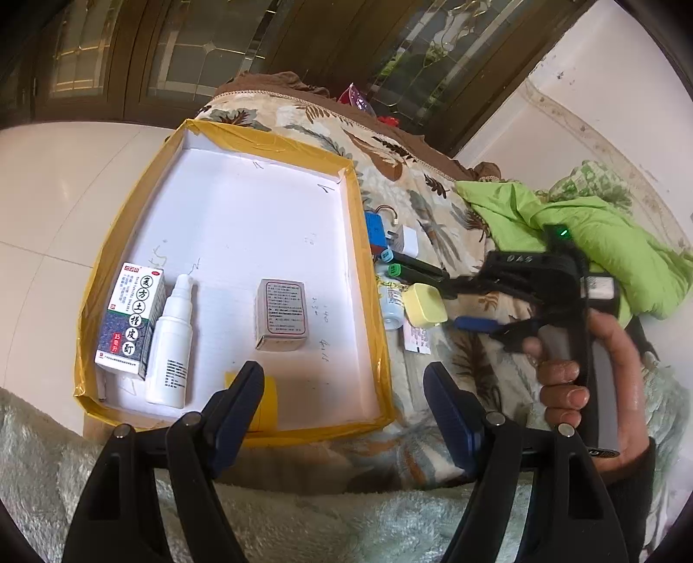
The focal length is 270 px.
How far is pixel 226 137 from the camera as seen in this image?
0.859 feet

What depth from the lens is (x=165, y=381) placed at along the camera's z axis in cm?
13.0

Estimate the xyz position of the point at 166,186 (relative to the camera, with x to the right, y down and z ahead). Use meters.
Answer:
(-0.187, -0.111, 0.220)

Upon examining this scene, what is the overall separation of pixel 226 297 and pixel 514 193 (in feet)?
2.113

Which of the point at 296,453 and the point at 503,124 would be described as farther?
the point at 503,124

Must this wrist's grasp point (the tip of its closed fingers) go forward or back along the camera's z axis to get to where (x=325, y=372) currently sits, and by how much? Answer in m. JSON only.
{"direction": "forward", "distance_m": 0.086}

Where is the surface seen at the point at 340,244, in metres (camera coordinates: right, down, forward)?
(-0.004, -0.053, 0.295)

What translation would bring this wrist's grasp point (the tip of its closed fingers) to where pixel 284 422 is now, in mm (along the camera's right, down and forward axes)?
(-44, 62, 48)

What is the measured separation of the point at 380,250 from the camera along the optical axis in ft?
1.040

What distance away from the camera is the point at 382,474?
182 millimetres

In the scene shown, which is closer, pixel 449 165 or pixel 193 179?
pixel 193 179

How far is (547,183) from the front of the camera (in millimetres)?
803

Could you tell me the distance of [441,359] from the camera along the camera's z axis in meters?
0.293

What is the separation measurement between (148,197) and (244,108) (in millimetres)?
309

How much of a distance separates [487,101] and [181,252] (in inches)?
52.90

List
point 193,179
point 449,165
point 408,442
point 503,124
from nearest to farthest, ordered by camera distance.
point 408,442, point 193,179, point 449,165, point 503,124

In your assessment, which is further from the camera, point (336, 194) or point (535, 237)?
point (535, 237)

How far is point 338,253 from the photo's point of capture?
287mm

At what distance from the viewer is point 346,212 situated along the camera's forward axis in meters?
0.311

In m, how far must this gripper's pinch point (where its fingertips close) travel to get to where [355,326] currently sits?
0.118

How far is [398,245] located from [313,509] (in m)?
0.300

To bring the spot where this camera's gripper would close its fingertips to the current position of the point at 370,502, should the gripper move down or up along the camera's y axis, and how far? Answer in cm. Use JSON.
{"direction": "down", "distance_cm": 8.9}

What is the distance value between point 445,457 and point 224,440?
19.3 cm

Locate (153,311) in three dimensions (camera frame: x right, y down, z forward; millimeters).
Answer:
(-127, 13, 145)

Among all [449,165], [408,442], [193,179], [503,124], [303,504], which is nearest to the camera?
[303,504]

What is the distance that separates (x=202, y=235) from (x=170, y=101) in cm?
112.3

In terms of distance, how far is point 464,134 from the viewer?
103.9 cm
